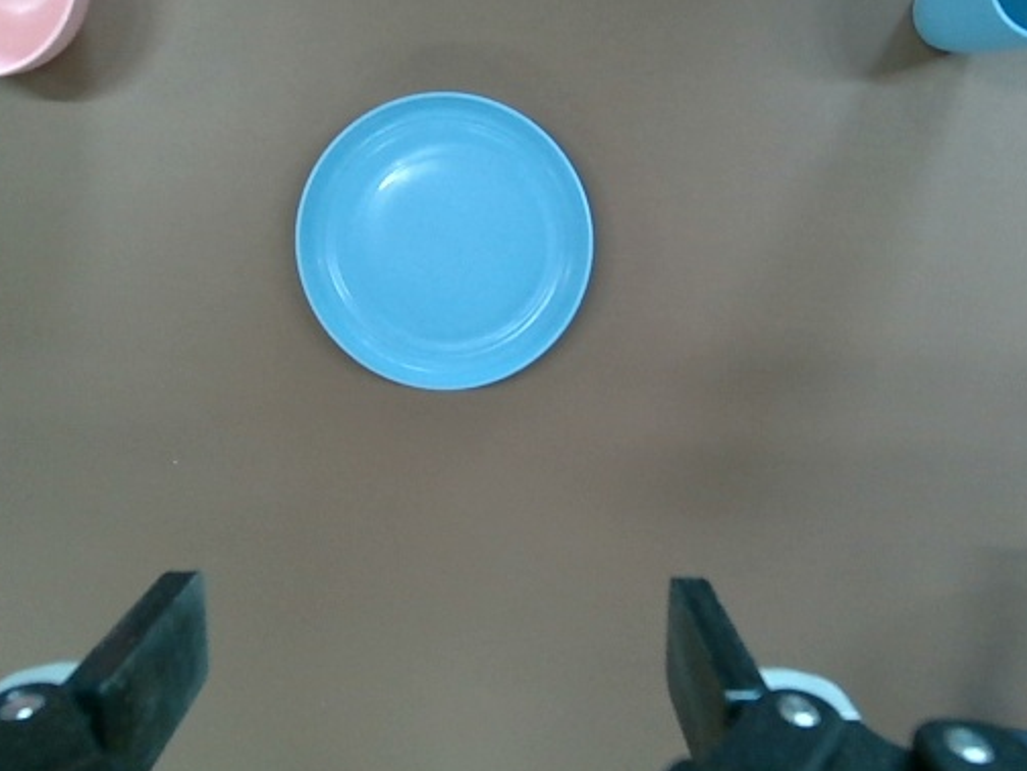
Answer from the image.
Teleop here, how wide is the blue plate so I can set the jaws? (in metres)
0.200
